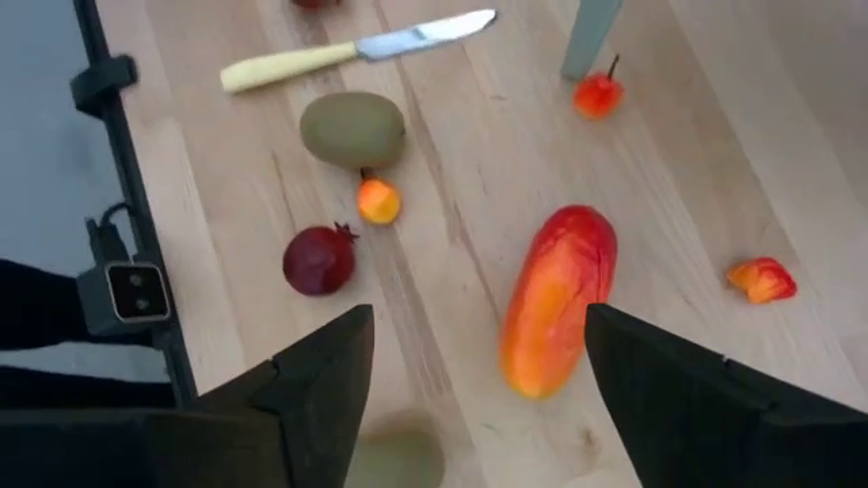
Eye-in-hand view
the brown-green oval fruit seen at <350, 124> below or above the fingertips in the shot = Above
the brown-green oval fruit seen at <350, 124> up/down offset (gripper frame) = Up 1.2 in
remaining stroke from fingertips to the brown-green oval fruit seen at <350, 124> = 7.7 in
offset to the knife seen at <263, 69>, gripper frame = Left 5.6 in, up 2.5 in, forward 10.3 in
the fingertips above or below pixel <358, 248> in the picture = Below
